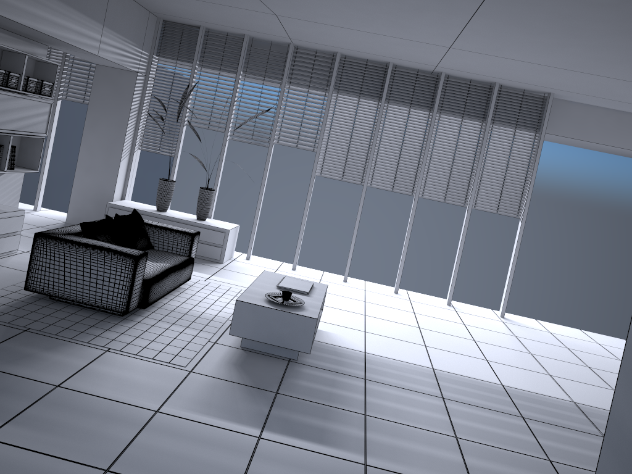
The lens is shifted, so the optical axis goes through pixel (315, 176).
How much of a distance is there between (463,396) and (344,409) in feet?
3.87

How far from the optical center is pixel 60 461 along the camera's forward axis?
2.49 metres

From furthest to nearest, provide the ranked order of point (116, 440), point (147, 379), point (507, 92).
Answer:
point (507, 92) > point (147, 379) > point (116, 440)

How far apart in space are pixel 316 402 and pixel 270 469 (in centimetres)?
90

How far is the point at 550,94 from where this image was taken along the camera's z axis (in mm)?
7168

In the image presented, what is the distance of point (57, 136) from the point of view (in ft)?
46.5

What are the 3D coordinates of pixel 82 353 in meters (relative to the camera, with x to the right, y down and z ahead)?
(-1.55, 1.18, 3.62)

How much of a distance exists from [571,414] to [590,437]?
1.24 ft

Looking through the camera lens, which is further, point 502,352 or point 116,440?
point 502,352

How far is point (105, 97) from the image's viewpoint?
743cm

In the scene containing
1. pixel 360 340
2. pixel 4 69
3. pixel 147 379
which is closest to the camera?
pixel 147 379

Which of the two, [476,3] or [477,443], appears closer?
[477,443]

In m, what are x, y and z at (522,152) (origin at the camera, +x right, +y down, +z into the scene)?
(2.79, -0.32, 7.35)

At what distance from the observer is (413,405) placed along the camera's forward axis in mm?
3904

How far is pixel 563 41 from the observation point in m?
4.84

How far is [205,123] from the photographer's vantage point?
7.71m

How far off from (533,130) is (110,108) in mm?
5745

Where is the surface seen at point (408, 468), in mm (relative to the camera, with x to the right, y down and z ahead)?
(516, 1635, 3042)

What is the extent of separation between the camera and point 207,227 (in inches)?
276

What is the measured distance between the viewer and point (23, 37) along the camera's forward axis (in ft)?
19.2

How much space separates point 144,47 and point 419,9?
165 inches

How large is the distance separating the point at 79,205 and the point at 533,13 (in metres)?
6.15

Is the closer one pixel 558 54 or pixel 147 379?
pixel 147 379
